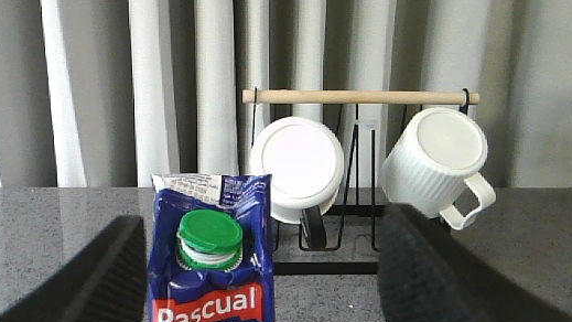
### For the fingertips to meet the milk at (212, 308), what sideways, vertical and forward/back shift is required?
Left: 2.7 centimeters, down: 9.7 centimeters, forward: 10.1 centimeters.

